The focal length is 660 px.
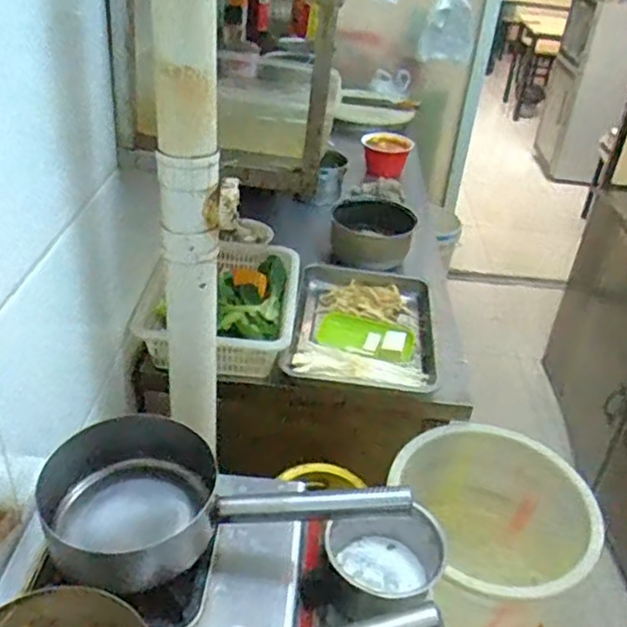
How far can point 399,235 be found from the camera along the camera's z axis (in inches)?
61.77

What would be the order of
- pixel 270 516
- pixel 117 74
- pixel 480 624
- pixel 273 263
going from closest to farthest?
pixel 270 516, pixel 117 74, pixel 480 624, pixel 273 263

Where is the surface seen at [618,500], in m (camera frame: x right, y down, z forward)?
(0.886, 0.542, 1.909)

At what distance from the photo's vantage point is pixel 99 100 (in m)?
0.899

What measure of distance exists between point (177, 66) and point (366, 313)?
2.404ft

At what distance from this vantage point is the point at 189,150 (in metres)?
0.840

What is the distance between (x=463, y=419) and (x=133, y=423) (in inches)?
25.79

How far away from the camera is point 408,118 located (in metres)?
2.592

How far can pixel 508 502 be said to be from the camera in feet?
4.035

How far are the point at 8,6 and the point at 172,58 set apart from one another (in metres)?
0.189

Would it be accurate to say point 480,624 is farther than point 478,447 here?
No

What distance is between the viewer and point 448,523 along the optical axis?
124.9 cm

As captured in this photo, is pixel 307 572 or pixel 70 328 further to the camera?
pixel 70 328

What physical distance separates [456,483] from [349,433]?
0.218m

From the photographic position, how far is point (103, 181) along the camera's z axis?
37.87 inches

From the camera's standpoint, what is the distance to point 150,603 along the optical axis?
2.303 ft

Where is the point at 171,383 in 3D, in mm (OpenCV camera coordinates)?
(-238, 118, 1128)

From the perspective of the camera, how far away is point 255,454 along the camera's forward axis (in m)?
1.306

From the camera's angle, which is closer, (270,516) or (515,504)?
(270,516)

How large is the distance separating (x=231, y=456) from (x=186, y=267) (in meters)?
0.504

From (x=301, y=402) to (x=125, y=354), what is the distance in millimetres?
321

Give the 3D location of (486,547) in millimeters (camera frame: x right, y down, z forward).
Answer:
(321, 434, 1231)

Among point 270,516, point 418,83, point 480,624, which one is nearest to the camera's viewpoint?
point 270,516
